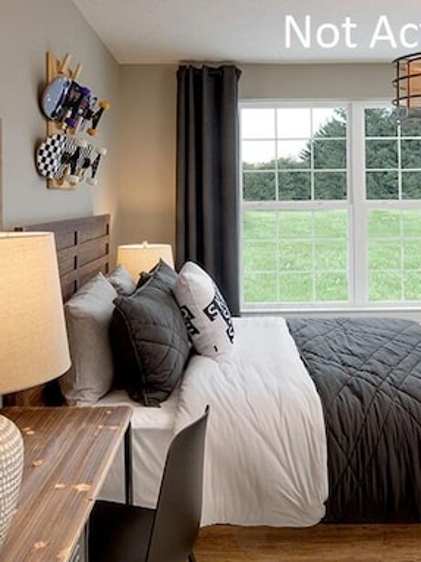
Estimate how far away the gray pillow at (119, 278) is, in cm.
338.3
